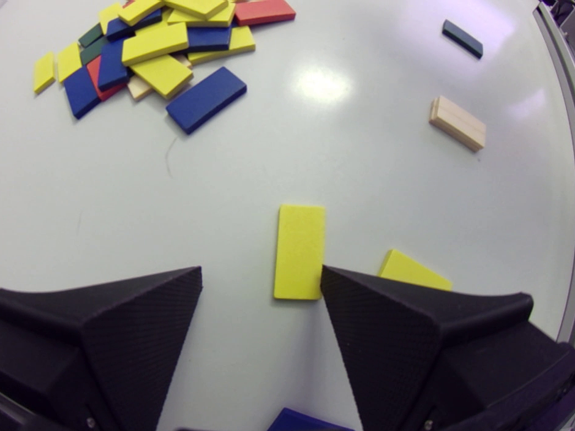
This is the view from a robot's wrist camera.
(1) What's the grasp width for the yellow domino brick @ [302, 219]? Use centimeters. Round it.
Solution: Probably around 2cm.
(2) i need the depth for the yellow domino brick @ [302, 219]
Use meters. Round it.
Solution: 0.13m from the camera.
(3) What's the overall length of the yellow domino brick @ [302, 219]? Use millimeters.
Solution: It comes to about 42mm.
